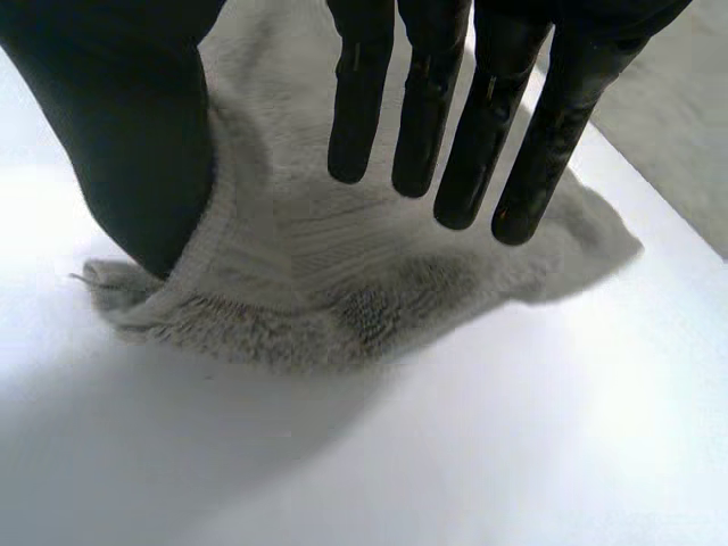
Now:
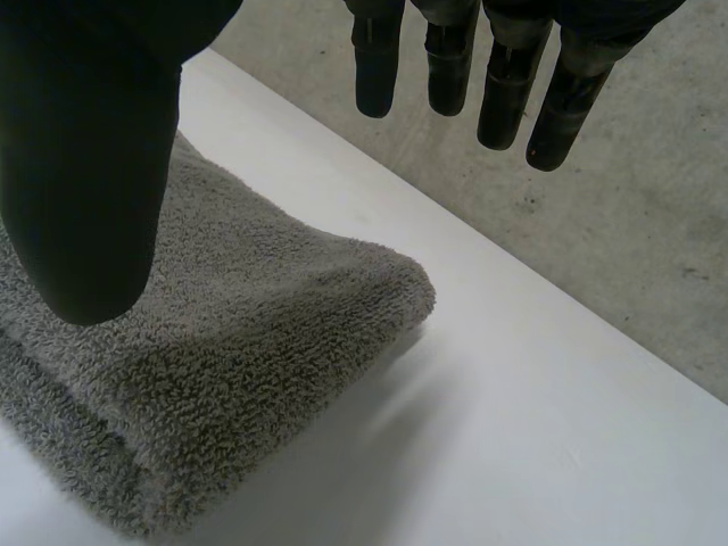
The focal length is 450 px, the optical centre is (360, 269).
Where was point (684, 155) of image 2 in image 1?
out of view
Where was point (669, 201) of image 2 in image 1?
out of view
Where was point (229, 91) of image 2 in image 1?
out of view
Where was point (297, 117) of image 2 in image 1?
out of view
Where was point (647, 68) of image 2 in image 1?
out of view
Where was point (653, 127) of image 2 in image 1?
out of view
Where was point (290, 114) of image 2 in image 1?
out of view
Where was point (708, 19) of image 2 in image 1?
out of view
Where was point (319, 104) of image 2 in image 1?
out of view
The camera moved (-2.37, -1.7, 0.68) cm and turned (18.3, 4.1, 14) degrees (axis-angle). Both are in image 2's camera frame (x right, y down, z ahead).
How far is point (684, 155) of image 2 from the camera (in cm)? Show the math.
Match in image 1: out of view, so can't triangulate
Depth ≈ 52.3 cm
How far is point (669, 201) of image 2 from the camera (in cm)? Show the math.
Match in image 1: out of view, so can't triangulate
Depth ≈ 53.9 cm
